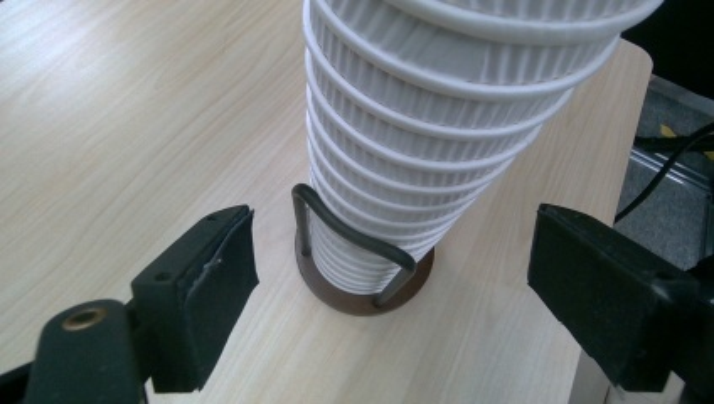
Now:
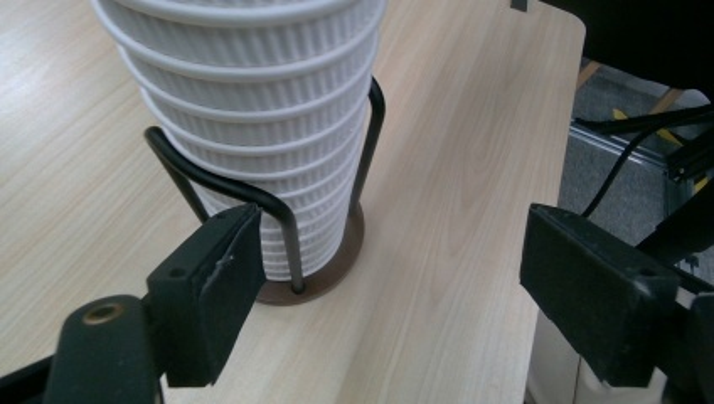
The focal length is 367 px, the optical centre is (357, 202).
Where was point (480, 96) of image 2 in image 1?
[543, 130]
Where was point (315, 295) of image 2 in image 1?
[389, 309]
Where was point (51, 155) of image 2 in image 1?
[163, 161]
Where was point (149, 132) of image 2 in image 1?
[302, 188]
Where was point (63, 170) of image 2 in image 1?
[173, 176]
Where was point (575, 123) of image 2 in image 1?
hidden
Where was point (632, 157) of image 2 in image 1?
[673, 176]
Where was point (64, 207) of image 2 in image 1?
[175, 210]
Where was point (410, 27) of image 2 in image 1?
hidden
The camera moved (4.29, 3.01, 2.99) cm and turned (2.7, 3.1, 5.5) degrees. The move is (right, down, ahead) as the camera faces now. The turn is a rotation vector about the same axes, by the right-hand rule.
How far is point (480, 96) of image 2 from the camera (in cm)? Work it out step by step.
Same point in image 1: (543, 130)
Lens distortion: small
Corrected for the turn = (543, 130) rotated by (-2.7, -3.1, -5.5) degrees = (511, 133)
Parallax in y = 133 − 96 = 37 px
Pixels from centre = 133 − 202 = -69 px
Depth = (focal length × move down − pixels from centre × move ahead) / parallax = (367 × 3.01 − (-69) × 2.99) / 37 = (1104.67 − (-206.31)) / 37 = 1310.98 / 37 = 35.4 cm
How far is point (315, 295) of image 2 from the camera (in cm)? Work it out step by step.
Same point in image 1: (389, 309)
Lens distortion: small
Corrected for the turn = (389, 309) rotated by (-2.7, -3.1, -5.5) degrees = (380, 325)
Parallax in x = 380 − 315 = 65 px
Pixels from centre = 380 − 357 = 23 px
Depth = (focal length × move right − pixels from centre × move ahead) / parallax = (367 × 4.29 − 23 × 2.99) / 65 = (1574.43 − 68.77) / 65 = 1505.66 / 65 = 23.2 cm
